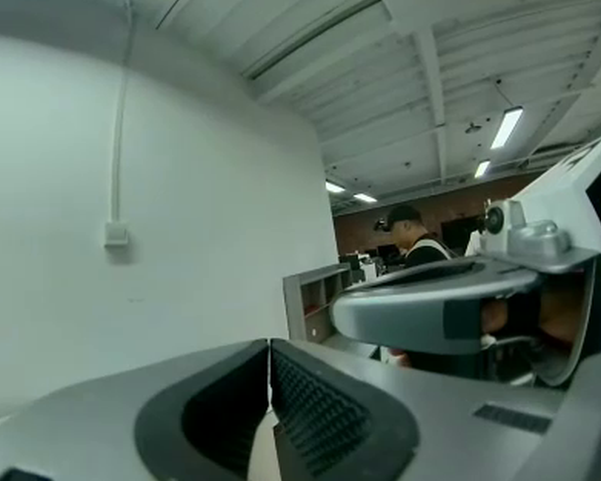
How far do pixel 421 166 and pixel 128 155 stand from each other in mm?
5019

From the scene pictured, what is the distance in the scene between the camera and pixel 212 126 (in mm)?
1217

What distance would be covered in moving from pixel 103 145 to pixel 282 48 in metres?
1.344

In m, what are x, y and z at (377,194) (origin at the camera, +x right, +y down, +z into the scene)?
(1.648, -0.967, 4.836)

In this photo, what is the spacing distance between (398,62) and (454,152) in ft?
9.731

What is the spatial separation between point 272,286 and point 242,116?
1.188 meters

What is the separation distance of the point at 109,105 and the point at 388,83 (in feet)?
7.338

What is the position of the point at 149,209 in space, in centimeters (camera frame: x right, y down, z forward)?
(-64.5, -12.9, 86.5)

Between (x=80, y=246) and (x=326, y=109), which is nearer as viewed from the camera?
(x=80, y=246)

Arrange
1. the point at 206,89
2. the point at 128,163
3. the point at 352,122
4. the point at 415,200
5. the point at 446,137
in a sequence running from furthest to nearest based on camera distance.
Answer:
1. the point at 415,200
2. the point at 446,137
3. the point at 352,122
4. the point at 206,89
5. the point at 128,163

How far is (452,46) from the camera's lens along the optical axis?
1.399 meters

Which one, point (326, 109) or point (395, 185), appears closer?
point (326, 109)

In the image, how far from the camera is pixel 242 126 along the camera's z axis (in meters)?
1.427

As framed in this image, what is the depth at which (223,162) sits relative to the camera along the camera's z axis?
1.258 metres

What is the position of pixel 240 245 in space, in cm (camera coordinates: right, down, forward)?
(-34.0, 2.8, 128.9)

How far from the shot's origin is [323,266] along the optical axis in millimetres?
2088

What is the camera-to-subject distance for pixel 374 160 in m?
3.848

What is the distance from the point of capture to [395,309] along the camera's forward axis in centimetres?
9.9

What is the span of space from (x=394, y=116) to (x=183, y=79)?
2.335 metres

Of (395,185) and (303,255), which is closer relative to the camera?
(303,255)

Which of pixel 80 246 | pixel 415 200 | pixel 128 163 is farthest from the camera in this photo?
pixel 415 200

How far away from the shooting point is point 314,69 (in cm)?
136.6

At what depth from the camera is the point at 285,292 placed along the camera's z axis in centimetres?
156.2
